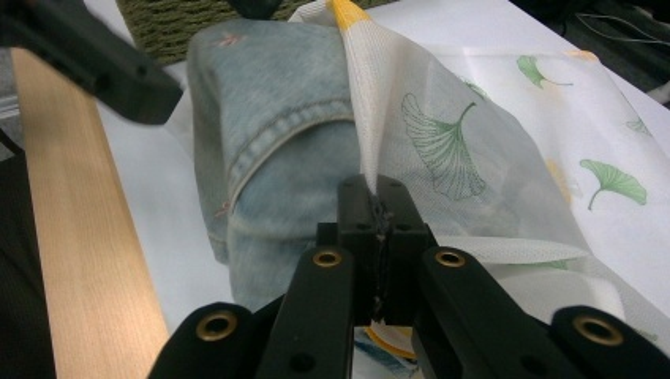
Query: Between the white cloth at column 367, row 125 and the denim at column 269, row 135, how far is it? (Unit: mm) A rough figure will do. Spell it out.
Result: thirty-three millimetres
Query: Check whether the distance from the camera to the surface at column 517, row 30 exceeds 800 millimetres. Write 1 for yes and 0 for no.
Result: 0
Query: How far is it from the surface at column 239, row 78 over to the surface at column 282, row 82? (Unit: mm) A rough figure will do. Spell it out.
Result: eighteen millimetres
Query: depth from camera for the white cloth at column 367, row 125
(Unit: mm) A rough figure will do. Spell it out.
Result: one hundred sixteen millimetres
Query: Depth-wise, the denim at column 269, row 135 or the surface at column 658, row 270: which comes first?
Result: the denim at column 269, row 135
